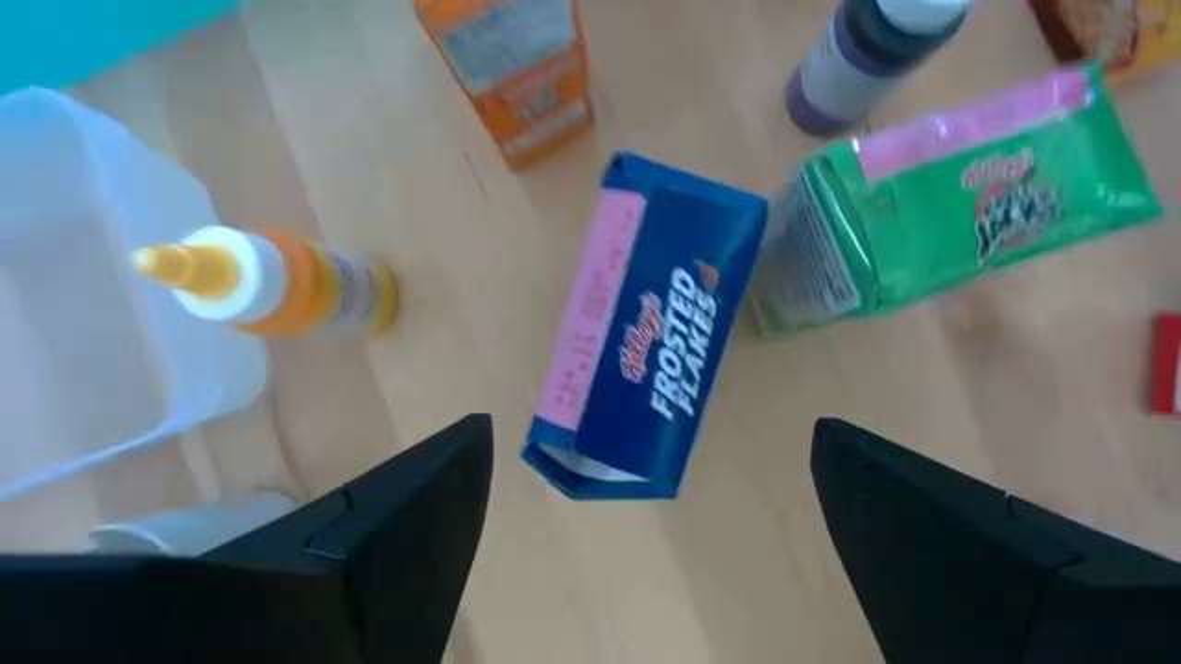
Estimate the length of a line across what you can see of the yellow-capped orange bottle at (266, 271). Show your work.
Physical size ≈ 3.2 cm
Opposite edges: (264, 335), (268, 229)
Size in the image = √((268 − 264)² + (335 − 229)²) = 106 px
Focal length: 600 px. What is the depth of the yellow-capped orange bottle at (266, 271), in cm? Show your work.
Distance = focal length × physical size ÷ size in the image = 600 × 3.2 ÷ 106 = 18.1 cm
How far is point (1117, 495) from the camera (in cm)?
24.9
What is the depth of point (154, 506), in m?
0.267
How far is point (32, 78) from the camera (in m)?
0.259
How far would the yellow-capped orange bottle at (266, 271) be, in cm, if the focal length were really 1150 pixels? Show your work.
Distance = focal length × physical size ÷ size in the image = 1150 × 3.2 ÷ 106 = 34.7 cm
